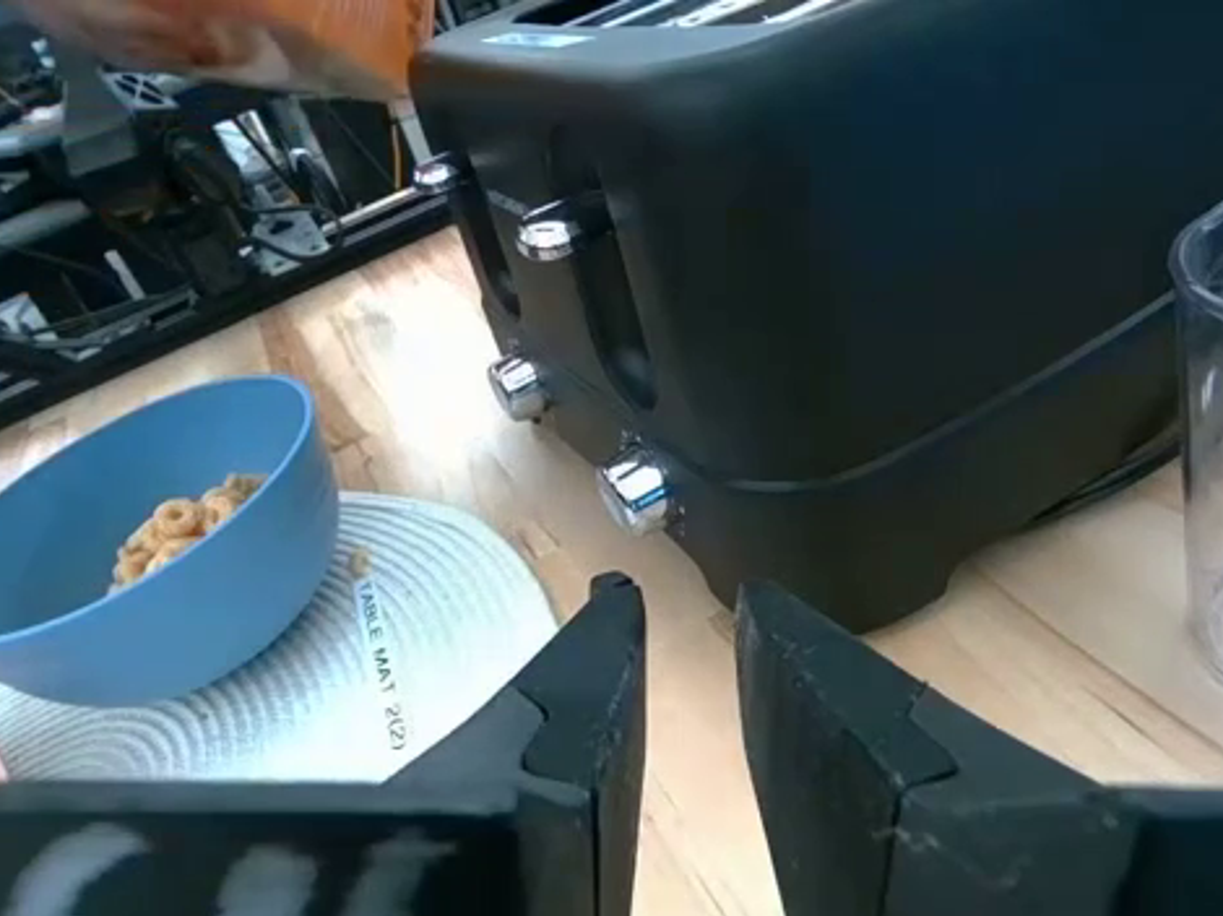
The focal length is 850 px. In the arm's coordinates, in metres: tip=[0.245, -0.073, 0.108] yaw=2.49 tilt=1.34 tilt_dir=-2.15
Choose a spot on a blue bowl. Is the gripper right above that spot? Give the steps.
Blue bowl: pixel (113, 628)
Going straight down, the gripper lands: below the picture
Gap right in the picture ≈ -0.188 m
Gap up in the picture ≈ 0.108 m
Picture right, in the arm's axes = (cos(yaw), sin(yaw)) = (cos(2.49), sin(2.49)) = (-0.795, 0.606)
Picture up, in the arm's axes = (-sin(yaw), cos(yaw)) = (-0.606, -0.795)
Move = gap right × picture right + gap up × picture up = -0.188 × (-0.795, 0.606) + 0.108 × (-0.606, -0.795) = (0.084, -0.200) m
Goal = tip + move = (0.245, -0.073) + (0.084, -0.200) = (0.329, -0.273) m
Distance to move = √(0.084² + (-0.200)²) = 0.217 m
Lined up (within 0.02 m)? 0.217 ≥ 0.02, so no
